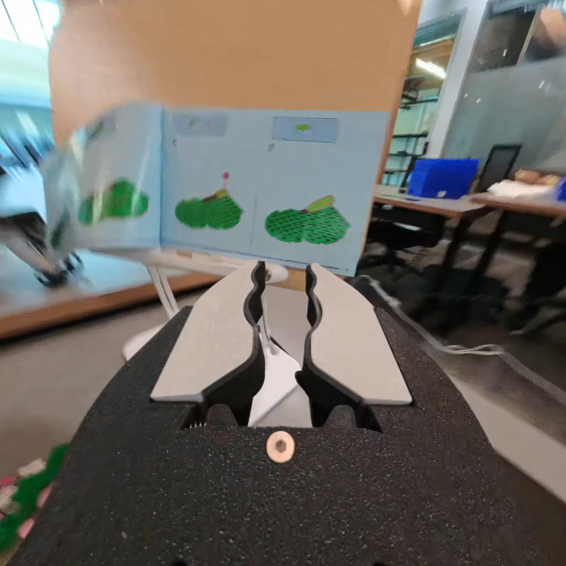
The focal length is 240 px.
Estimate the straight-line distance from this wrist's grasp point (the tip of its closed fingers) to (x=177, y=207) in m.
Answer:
0.150

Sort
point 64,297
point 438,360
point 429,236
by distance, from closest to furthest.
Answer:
1. point 64,297
2. point 438,360
3. point 429,236

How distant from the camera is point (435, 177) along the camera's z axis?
4.845 feet

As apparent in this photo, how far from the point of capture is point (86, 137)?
231mm

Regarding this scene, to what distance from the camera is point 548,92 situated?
2.248 metres

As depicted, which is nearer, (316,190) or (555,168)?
(316,190)

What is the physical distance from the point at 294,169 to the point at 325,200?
0.037 metres

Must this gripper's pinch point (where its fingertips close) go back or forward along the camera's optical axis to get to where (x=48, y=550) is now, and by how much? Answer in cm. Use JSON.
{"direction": "back", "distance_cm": 10.4}

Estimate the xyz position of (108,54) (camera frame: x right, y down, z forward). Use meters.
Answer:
(-0.162, -0.211, 0.220)

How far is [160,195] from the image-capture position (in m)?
0.234

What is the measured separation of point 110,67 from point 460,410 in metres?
0.350

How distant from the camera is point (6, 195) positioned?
0.919 meters

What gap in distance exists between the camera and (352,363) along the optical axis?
0.072m

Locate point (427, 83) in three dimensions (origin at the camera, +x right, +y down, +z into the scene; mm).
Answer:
(2116, -2926, 3489)

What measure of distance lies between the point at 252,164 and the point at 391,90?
11.8 centimetres

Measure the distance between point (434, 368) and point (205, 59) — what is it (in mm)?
276

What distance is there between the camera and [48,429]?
246mm

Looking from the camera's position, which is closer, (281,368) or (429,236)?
(281,368)

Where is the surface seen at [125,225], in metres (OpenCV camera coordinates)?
(-0.146, -0.053, 0.219)

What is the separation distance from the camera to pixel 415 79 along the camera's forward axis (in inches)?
141.04

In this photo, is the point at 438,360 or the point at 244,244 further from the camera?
the point at 438,360

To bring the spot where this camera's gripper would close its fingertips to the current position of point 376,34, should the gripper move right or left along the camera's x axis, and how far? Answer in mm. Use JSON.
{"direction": "right", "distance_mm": 67}

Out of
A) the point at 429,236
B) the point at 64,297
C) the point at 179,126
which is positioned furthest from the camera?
the point at 429,236

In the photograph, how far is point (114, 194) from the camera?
0.217m

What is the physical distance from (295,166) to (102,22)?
223mm

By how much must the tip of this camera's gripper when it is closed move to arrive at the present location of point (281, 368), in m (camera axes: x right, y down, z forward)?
(-0.003, 0.125, 0.177)

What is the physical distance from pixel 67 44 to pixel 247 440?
37.7 cm
